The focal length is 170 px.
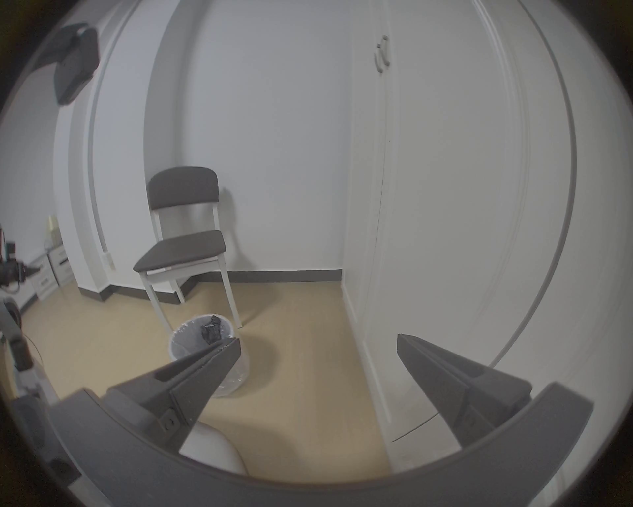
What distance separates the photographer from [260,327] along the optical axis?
2.666ft

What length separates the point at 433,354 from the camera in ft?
0.198

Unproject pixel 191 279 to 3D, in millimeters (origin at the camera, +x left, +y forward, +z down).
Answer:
(901, 1051, 178)

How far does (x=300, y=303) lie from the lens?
1000 millimetres

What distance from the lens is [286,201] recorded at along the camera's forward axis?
0.997 metres

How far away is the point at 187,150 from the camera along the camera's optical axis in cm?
80.1

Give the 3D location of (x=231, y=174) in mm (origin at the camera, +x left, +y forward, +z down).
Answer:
(510, 902, -477)

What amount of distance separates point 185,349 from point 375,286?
2.197ft

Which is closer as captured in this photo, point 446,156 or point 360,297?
point 446,156

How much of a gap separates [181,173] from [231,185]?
30.4 cm

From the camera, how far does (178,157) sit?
31.88 inches

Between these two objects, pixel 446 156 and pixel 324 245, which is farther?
pixel 324 245

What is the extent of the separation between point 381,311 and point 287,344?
495 mm

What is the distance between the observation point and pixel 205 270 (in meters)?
0.622

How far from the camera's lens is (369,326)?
0.536m

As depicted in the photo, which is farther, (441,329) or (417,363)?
(441,329)

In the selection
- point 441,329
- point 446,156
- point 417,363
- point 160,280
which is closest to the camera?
point 417,363

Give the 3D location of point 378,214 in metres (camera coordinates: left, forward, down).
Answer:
(-0.175, 0.458, -0.114)

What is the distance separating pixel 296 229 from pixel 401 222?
79.4 cm

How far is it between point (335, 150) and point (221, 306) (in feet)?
3.746

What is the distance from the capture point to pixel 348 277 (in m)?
0.818

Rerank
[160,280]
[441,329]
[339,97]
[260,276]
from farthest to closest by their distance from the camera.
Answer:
[260,276] > [339,97] > [160,280] > [441,329]

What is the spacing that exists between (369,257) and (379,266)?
0.080 meters
